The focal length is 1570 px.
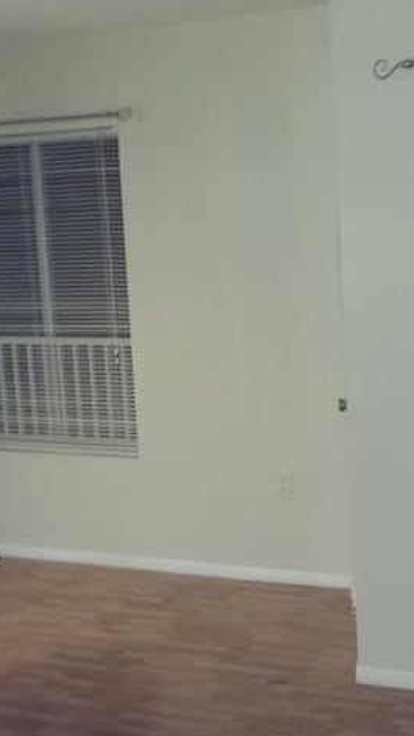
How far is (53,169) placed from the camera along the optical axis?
7.09 m

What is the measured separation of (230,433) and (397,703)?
6.69ft

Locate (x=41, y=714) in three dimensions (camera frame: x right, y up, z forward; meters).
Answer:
(-0.53, -1.10, 4.94)

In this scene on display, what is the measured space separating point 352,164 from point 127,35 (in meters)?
2.11

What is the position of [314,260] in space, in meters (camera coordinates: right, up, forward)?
(0.43, 0.42, 6.32)

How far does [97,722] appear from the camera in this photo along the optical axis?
4.82m

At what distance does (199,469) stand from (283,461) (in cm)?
44

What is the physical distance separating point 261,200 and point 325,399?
838 mm

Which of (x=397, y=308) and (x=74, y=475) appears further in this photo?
(x=74, y=475)

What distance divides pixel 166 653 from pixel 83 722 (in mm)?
766

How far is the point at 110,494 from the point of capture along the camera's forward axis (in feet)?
23.2

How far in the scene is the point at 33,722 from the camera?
486 centimetres

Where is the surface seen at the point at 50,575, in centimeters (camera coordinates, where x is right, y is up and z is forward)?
(-70, -92, 696)

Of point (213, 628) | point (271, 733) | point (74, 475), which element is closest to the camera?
point (271, 733)

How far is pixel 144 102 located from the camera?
22.1 ft

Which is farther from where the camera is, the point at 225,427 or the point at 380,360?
the point at 225,427

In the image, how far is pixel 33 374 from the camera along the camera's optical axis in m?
7.30

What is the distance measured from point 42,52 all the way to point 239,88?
103 cm

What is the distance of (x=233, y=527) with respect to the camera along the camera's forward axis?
6666 mm

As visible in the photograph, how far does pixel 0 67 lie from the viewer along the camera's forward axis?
23.5 ft

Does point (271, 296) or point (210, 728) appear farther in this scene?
point (271, 296)

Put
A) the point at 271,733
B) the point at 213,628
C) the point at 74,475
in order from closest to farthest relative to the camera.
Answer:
the point at 271,733 < the point at 213,628 < the point at 74,475

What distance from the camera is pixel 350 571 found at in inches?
247
